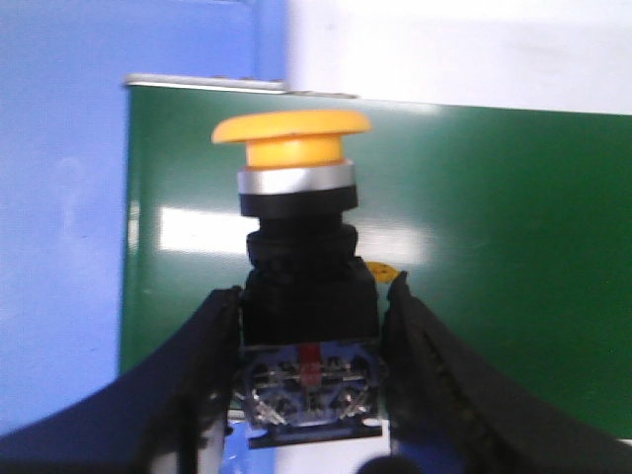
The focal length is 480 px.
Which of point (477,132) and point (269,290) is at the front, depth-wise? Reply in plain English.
From the camera's viewpoint, the closer of point (477,132) and point (269,290) is point (269,290).

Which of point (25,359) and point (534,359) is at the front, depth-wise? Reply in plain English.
From the camera's viewpoint, the closer of point (25,359) and point (534,359) is point (534,359).

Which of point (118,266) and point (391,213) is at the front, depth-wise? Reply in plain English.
From the camera's viewpoint, the closer of point (118,266) and point (391,213) is point (391,213).

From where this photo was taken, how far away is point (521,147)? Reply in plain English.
The range from the camera to point (521,147) is 22.6 centimetres.

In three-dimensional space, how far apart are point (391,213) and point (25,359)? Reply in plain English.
The Euclidean distance from point (391,213) to point (25,359) measures 23.1 centimetres.

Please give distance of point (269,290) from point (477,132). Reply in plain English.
The estimated distance from point (477,132) to point (269,290) is 15.3 centimetres.

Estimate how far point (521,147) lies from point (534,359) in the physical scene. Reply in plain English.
Point (534,359) and point (521,147) sit about 9.7 centimetres from each other.

